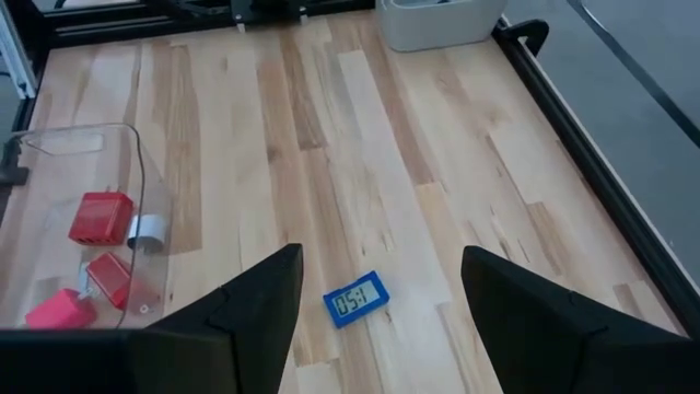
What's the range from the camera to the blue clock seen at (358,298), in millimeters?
The distance between the lens and the blue clock seen at (358,298) is 367 mm.
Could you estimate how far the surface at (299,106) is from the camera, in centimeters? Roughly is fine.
In camera coordinates, the surface at (299,106) has a depth of 52 cm.
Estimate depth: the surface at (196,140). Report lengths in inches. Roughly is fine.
Looking through the camera, the surface at (196,140) is about 19 in away.
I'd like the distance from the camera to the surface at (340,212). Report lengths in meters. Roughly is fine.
Along the camera's viewing axis, the surface at (340,212) is 0.43 m out.
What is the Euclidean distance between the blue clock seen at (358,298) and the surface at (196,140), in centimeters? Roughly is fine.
In the real scene, the blue clock seen at (358,298) and the surface at (196,140) are separated by 31 cm, point to point.
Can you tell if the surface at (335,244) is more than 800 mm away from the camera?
no
